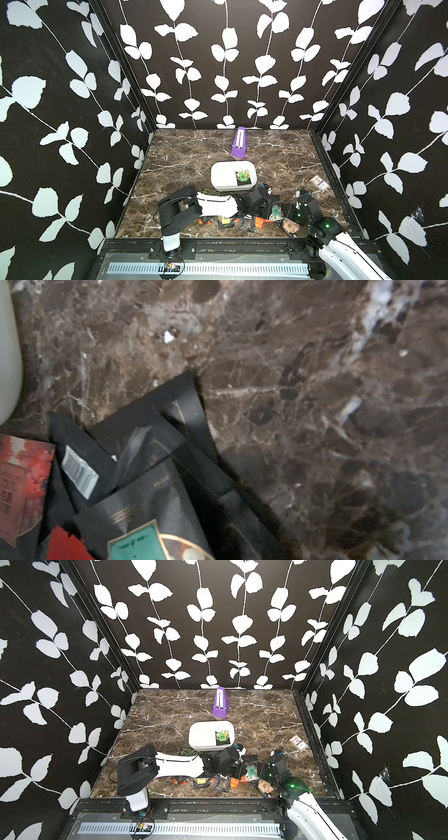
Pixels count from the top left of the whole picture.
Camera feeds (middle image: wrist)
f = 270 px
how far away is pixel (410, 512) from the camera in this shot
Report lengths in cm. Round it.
The camera is 10 centimetres from pixel (410, 512).

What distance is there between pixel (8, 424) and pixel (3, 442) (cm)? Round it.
Around 2 centimetres.

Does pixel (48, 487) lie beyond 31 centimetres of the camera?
No

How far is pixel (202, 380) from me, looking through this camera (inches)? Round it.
The camera is 5 inches from pixel (202, 380).

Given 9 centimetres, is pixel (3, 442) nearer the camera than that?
No

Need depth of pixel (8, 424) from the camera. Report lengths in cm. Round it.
I'd estimate 21 centimetres.

